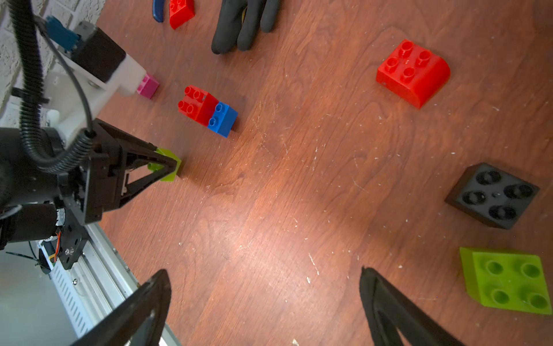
If the gripper pushed the black knitted glove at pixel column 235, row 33 sideways away from itself, which way would the black knitted glove slide, right or left, from the camera's view? Left
If a waterline drawn on the image rose steadily from its bottom edge, which of the lime green square brick at pixel column 490, row 280 or the black knitted glove would it reach last? The black knitted glove
If the robot grabbed the black knitted glove when it meant to grab the lime green square brick at pixel column 490, row 280, did it err to the left or right? Left
After a quarter turn clockwise of the image, which of the black knitted glove or the blue brick at pixel column 221, row 121 lies closer to the right edge? The black knitted glove
Someone says the lime green square brick at pixel column 490, row 280 is farther from the camera than the blue brick at pixel column 221, row 121. Are they right? No
Which has less clearance from the photo's top edge, the blue brick at pixel column 221, row 121 or the lime green square brick at pixel column 490, row 280? The blue brick
